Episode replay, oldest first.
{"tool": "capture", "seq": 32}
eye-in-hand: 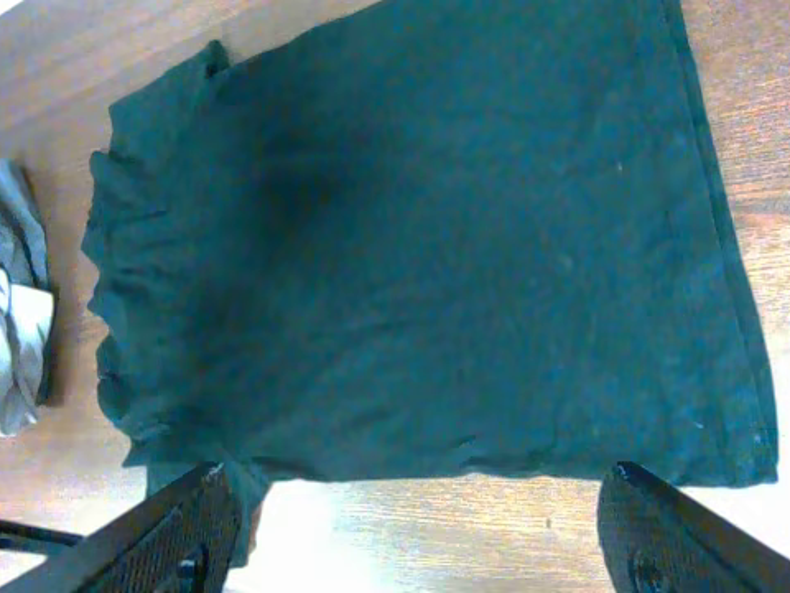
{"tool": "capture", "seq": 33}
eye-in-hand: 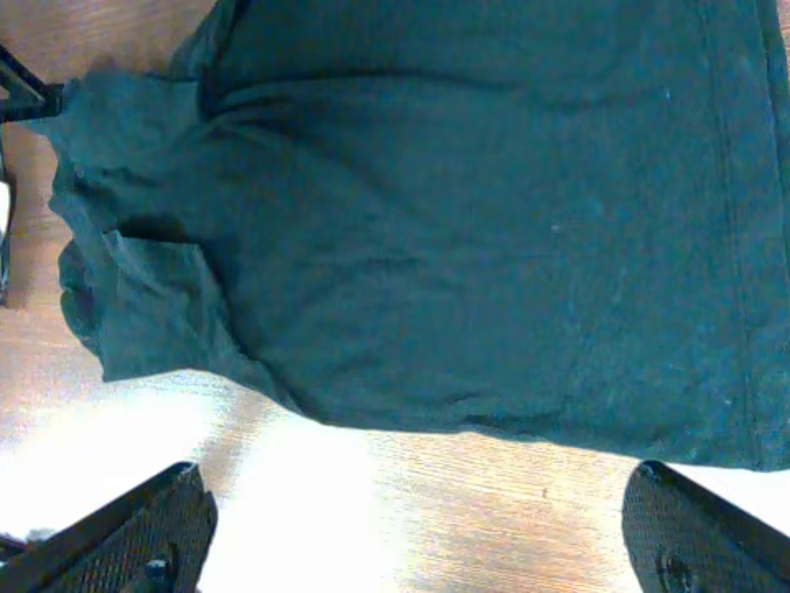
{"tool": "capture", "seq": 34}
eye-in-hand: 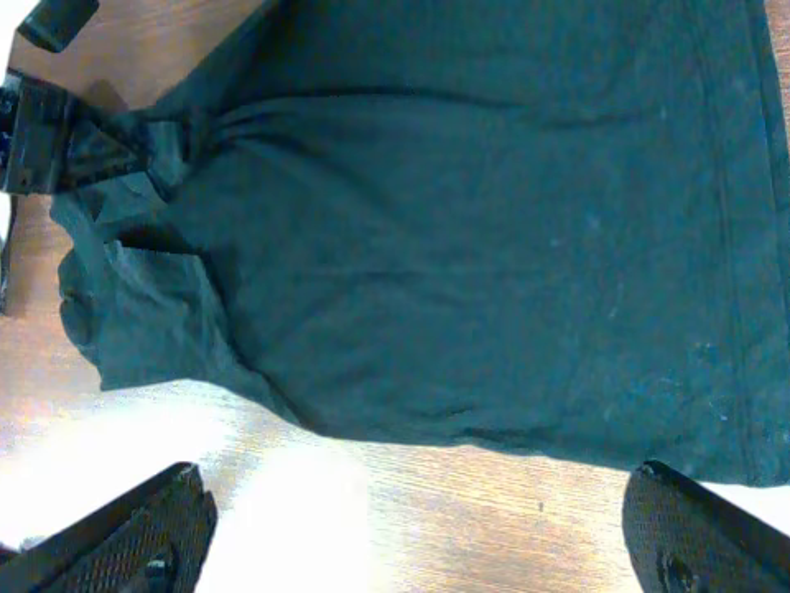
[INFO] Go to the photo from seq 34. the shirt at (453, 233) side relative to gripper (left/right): right
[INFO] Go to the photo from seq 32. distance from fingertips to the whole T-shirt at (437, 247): 12.0in
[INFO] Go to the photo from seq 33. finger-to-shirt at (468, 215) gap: 10.0in
